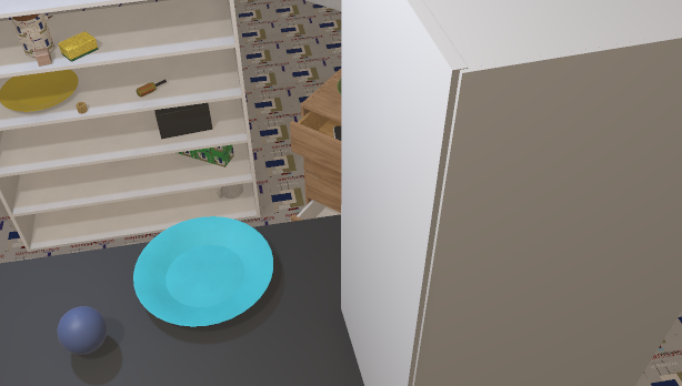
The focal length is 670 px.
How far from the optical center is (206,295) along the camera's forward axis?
994 millimetres

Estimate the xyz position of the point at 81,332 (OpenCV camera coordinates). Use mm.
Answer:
(-350, 188, 882)

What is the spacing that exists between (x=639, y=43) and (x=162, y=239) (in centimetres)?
80.7

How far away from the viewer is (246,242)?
1058 mm

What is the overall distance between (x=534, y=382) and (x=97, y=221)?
1.911 m

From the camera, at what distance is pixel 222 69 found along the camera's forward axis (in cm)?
204.4

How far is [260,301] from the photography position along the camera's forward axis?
0.993m

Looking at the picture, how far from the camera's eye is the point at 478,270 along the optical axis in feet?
1.746

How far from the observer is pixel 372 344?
78.7 centimetres

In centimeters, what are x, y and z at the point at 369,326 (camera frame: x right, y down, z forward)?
(3.3, 15.7, 78.8)

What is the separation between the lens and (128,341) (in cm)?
94.1

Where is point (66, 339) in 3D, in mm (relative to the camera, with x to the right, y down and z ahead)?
(-372, 199, 883)

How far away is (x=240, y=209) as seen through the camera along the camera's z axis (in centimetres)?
233.4

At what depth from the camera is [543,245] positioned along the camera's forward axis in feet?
1.740
